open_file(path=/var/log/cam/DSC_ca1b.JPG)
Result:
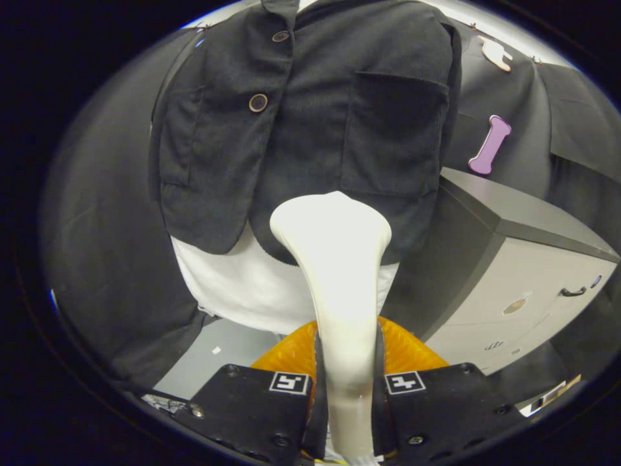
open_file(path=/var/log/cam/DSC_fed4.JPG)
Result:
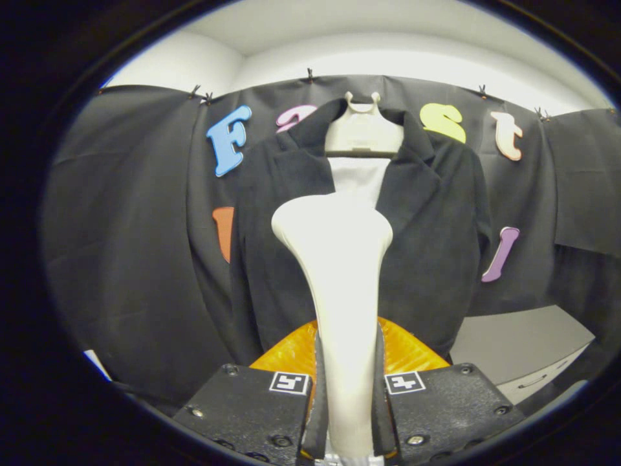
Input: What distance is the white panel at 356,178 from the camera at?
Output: ~28.9 centimetres
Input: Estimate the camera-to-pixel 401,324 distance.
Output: ~26.9 centimetres
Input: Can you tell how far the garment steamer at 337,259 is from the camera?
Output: ~12.7 centimetres
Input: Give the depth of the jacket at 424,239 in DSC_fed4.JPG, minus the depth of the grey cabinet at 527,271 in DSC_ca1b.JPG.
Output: 12.9 centimetres
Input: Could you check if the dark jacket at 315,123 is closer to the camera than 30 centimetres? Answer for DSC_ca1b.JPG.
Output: yes
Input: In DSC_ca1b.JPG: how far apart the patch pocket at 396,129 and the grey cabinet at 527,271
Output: ~23.5 centimetres
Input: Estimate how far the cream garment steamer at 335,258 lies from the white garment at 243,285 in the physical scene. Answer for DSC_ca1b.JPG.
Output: ~19.7 centimetres
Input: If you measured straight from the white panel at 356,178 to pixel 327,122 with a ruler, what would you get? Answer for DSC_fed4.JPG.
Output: ~12.0 centimetres
